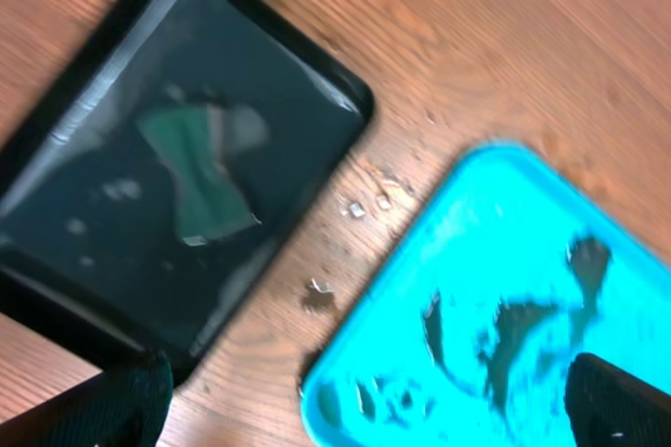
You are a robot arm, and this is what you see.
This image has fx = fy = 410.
<question>Given the gripper's current pointing direction, how far ahead of the fingertips is the black tray located at (84, 268)? (in centimeters)</question>
<answer>Around 18.3 centimeters to go.</answer>
<question>The black tray located at (84, 268), left of the hand or right of it?</question>
<answer>The black tray located at (84, 268)? left.</answer>
